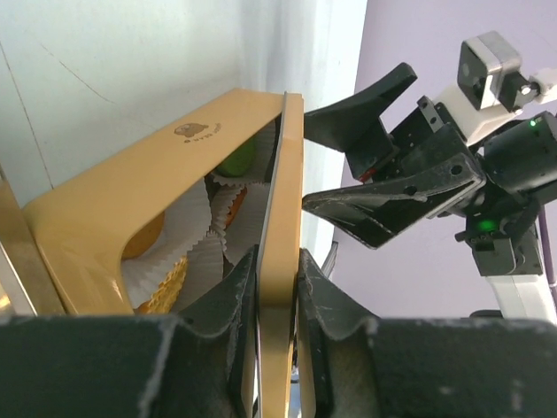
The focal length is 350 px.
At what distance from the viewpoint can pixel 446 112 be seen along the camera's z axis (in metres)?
0.29

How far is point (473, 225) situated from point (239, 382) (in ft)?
1.11

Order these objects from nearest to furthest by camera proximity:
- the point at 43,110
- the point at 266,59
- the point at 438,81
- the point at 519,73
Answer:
the point at 43,110
the point at 519,73
the point at 266,59
the point at 438,81

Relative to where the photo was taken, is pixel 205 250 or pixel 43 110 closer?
pixel 43 110

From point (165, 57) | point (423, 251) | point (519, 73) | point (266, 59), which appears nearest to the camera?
point (165, 57)

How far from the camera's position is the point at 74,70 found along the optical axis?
0.13m

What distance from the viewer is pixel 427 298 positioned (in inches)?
37.34

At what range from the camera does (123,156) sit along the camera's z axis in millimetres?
164

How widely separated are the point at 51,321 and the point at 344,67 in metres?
0.62

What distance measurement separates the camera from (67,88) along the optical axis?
13.3cm

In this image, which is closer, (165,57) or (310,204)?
(165,57)

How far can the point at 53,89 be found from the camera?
128 mm

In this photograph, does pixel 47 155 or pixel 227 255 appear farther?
pixel 227 255

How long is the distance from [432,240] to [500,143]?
62.7cm

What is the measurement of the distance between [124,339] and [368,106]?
316 mm

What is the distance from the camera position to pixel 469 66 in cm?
25.7

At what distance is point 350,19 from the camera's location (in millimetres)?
545

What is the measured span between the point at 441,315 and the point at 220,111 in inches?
37.43

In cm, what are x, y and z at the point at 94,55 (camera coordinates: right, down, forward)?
(-7.5, -6.2, 14.0)

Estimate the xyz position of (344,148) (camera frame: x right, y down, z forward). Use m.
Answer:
(0.068, -0.062, 0.353)

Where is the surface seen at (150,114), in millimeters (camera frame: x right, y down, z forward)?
(-65, -49, 178)

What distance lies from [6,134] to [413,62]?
772mm

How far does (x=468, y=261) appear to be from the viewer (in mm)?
864
